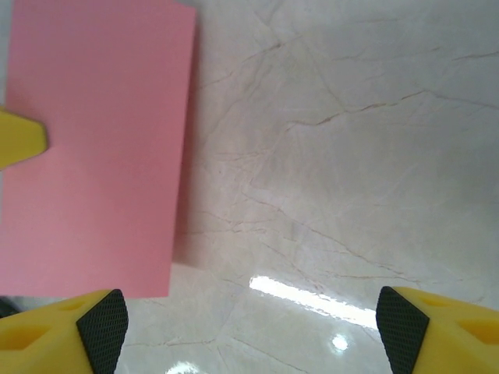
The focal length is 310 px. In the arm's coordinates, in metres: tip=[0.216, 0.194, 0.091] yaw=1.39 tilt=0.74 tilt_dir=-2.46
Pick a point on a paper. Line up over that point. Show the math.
Paper: pixel (97, 148)
Where the gripper would land: (339, 253)
Offset right in the picture ~ -0.116 m
Offset up in the picture ~ 0.058 m
Picture right, in the arm's axes = (cos(yaw), sin(yaw)) = (cos(1.39), sin(1.39)) = (0.180, 0.984)
Picture up, in the arm's axes = (-sin(yaw), cos(yaw)) = (-0.984, 0.180)
Move = offset right * picture right + offset up * picture up = -0.116 * (0.180, 0.984) + 0.058 * (-0.984, 0.180) = (-0.078, -0.104) m
New position = tip + move = (0.216, 0.194) + (-0.078, -0.104) = (0.138, 0.090) m
Distance to move = sqrt((-0.078)**2 + (-0.104)**2) = 0.130 m
Lined up to begin with (within 0.02 m)? 0.130 >= 0.02, so no
